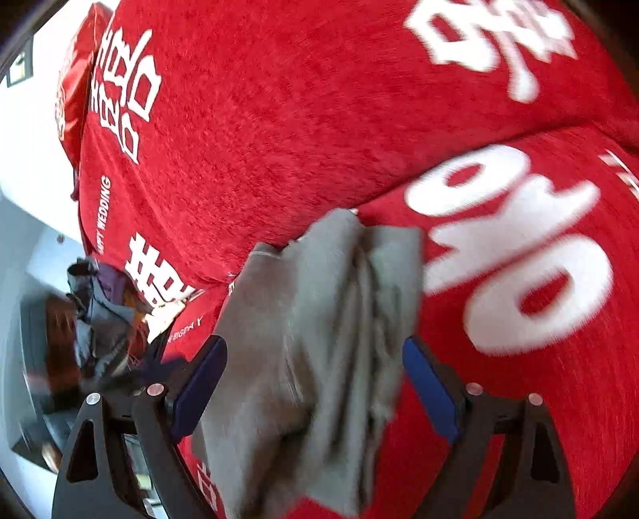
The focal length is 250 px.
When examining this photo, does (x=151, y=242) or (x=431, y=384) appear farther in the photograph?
(x=151, y=242)

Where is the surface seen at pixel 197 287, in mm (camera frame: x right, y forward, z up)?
(-303, 586, -42)

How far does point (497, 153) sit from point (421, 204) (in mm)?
97

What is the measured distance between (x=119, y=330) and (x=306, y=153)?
3.202ft

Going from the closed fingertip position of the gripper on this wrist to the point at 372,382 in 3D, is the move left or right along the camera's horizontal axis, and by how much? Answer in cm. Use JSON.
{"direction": "right", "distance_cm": 3.9}

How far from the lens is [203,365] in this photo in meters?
0.087

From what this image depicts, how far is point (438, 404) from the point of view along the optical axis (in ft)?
0.238

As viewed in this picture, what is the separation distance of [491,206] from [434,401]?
6.29 inches

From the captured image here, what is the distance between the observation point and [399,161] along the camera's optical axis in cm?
20.9

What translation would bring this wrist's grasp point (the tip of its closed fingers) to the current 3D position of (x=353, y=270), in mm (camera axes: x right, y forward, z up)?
(31, 78, 37)

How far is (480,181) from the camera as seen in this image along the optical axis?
169mm

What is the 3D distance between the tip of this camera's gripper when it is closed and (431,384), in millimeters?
66

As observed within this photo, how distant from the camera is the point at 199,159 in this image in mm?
265

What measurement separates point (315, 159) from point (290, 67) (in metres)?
0.096

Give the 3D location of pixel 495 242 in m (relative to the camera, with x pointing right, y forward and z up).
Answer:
(0.130, 0.143, 0.021)

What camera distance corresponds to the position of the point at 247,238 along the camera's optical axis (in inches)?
14.20

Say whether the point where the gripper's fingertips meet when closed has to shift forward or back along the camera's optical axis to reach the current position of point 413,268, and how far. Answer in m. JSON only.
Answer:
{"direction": "forward", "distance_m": 0.054}

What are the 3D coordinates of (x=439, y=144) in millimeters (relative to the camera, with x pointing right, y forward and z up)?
(113, 183, 116)

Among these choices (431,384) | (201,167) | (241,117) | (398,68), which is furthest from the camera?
(201,167)

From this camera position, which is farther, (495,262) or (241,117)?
(241,117)

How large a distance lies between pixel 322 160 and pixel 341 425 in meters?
0.230

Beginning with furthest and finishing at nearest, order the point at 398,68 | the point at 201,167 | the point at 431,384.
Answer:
1. the point at 201,167
2. the point at 398,68
3. the point at 431,384

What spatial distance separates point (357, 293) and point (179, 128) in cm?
28.9

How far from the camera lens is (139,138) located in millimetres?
269

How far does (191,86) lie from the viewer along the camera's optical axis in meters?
0.194

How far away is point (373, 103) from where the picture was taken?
0.166 m

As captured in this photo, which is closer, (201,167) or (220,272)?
(201,167)
